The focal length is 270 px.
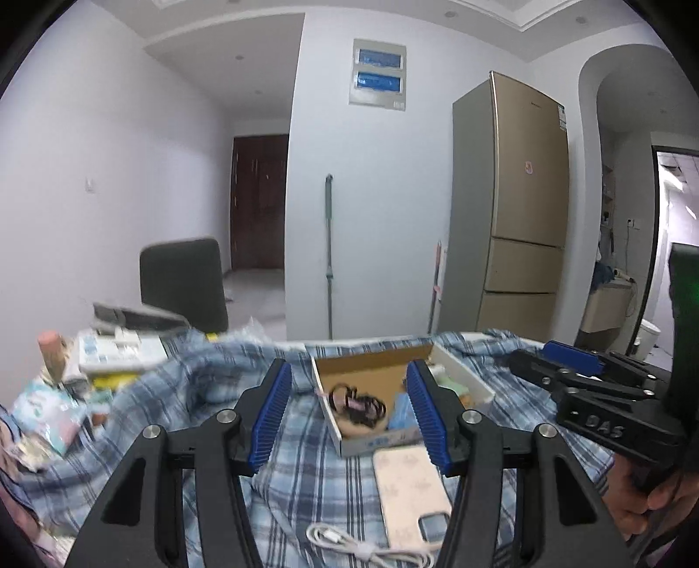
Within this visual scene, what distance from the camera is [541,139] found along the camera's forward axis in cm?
88.2

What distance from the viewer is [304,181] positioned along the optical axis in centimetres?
135.2

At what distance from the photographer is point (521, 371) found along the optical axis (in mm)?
151

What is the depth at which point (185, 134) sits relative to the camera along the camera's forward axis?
2.005 meters

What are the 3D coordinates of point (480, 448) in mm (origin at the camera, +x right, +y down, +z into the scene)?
(38, 44, 62)

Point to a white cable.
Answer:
[371,546]

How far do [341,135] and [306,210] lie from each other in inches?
18.64

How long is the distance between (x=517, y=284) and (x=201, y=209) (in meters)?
3.196

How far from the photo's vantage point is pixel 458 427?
74 millimetres

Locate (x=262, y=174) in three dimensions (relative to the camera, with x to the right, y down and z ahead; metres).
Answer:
(-1.311, -1.821, 3.627)

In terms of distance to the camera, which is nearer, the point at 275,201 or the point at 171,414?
the point at 171,414

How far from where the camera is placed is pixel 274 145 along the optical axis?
350.4 cm

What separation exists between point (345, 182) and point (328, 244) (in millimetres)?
358

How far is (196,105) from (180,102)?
0.402m

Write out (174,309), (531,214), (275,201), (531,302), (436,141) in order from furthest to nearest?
(275,201), (436,141), (531,302), (531,214), (174,309)

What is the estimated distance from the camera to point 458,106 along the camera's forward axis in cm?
117.9

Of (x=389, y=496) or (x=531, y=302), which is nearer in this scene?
(x=389, y=496)

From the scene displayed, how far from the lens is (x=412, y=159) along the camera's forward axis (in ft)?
4.466
